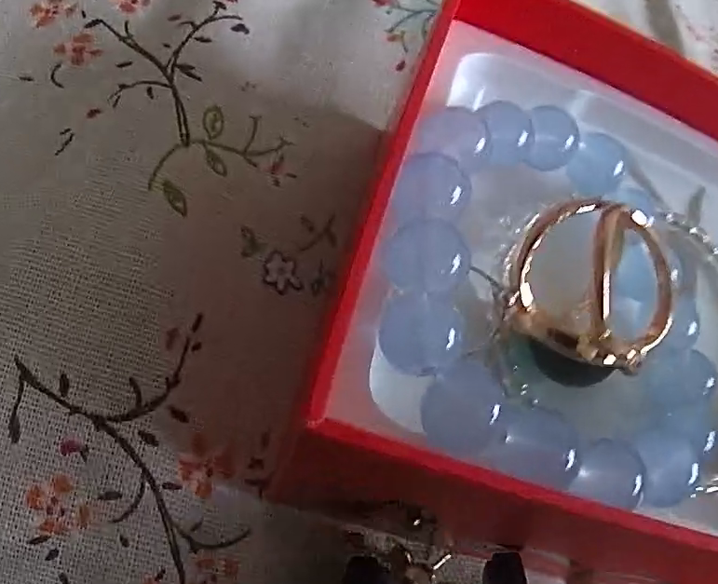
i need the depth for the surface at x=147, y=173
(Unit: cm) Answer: ~13.5 cm
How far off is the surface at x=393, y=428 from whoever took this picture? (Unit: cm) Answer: ~8.7 cm
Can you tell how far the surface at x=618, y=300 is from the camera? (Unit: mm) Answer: ~108 mm
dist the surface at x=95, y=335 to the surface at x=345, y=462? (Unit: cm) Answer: ~6.0 cm
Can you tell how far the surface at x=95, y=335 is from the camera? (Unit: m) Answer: ~0.118 m
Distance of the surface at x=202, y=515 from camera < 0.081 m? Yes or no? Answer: No
